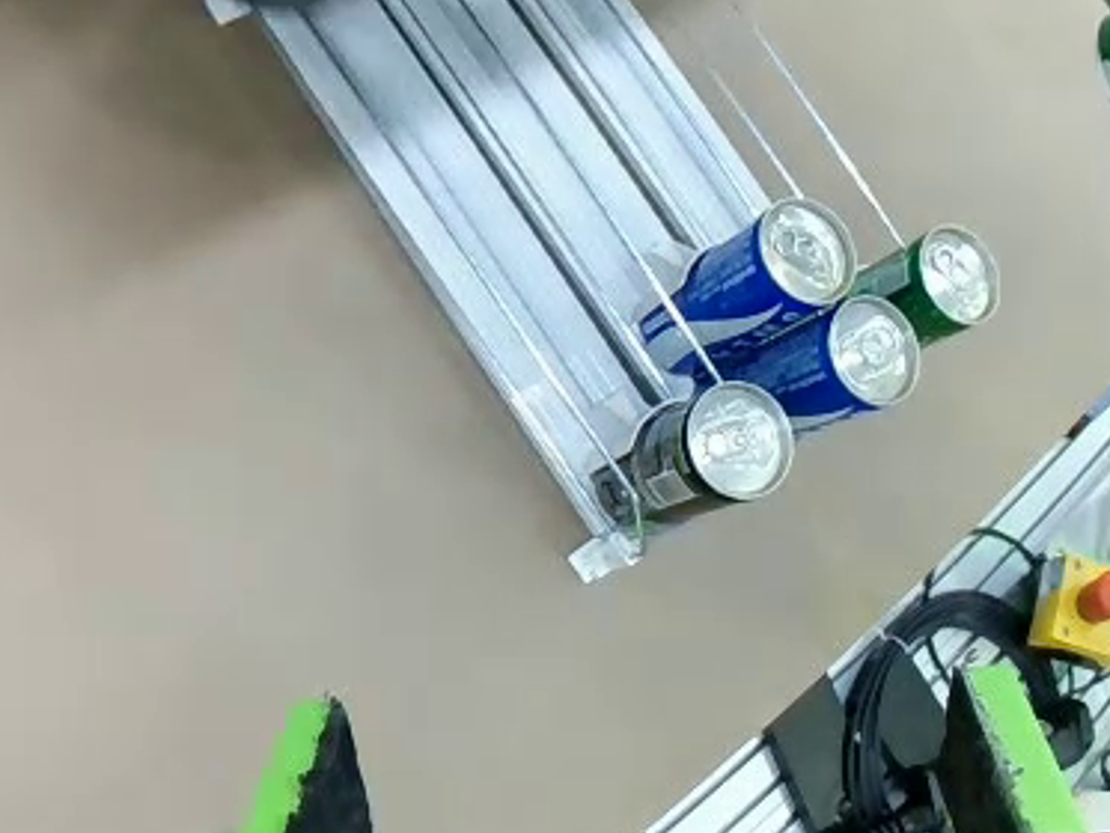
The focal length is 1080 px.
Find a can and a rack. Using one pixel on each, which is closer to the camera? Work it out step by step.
Can: at (772, 278), depth ≈ 47.0 cm
Rack: at (528, 138), depth ≈ 59.4 cm
Comparison: 47.0 < 59.4
Closer: can
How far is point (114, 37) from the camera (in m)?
0.525
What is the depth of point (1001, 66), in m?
0.767
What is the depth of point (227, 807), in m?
0.468
